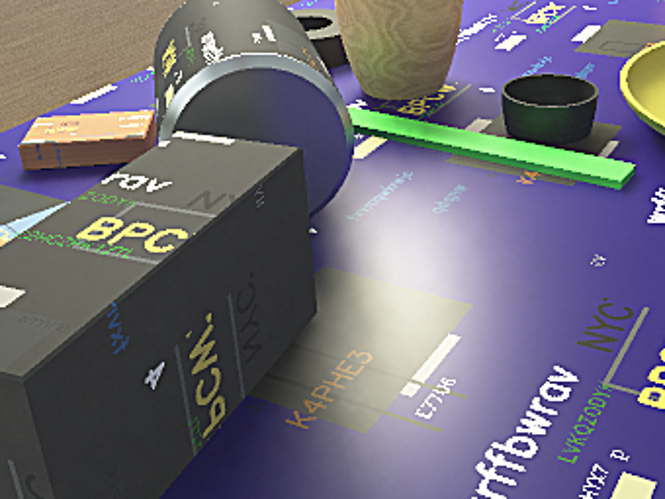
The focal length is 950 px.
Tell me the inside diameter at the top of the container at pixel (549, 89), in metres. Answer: 0.043
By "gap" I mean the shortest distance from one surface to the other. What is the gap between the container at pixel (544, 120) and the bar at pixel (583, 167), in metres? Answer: 0.007
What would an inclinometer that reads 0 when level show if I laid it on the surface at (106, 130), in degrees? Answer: 1
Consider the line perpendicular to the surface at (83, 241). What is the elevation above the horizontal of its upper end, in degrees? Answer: 90
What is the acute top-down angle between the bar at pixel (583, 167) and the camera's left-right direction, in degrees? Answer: 36
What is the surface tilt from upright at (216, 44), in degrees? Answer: 74
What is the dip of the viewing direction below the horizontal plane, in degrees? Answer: 29
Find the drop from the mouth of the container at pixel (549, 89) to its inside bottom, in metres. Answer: 0.017
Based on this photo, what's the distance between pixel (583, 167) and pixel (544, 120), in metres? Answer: 0.036
